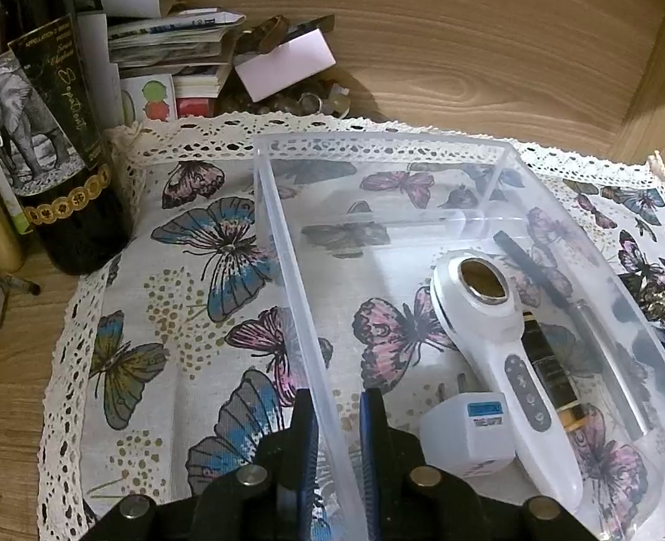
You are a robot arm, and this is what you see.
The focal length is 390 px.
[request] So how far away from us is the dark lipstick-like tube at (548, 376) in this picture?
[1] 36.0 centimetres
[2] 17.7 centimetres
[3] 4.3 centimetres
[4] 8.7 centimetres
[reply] 2
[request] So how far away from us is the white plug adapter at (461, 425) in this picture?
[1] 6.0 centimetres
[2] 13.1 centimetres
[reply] 2
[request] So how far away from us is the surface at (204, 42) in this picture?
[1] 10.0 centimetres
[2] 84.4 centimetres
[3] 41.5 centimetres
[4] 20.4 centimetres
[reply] 4
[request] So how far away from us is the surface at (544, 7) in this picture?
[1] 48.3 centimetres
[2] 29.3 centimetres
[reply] 2
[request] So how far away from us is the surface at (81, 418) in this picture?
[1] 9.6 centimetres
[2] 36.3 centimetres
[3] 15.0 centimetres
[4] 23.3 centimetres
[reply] 3
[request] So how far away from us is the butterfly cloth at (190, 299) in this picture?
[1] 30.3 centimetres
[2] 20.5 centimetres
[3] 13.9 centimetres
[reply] 2
